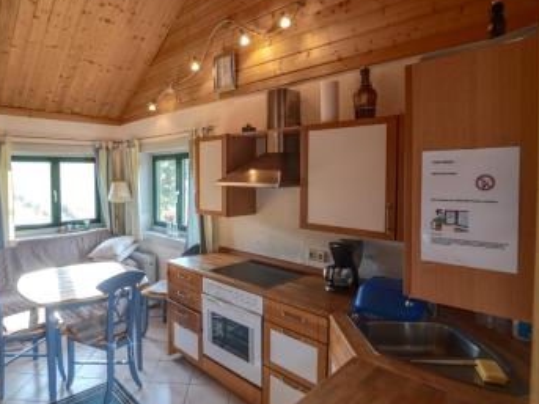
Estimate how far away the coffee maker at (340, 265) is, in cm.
220.7
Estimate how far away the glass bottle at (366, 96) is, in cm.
213.1
